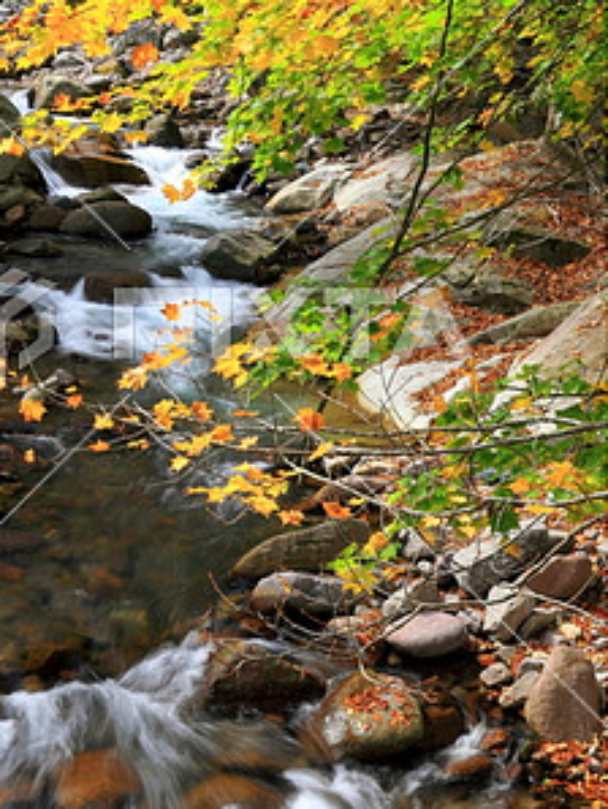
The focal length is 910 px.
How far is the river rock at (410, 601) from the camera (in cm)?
506.8
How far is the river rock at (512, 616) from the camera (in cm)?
489.5
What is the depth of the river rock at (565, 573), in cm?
483.2
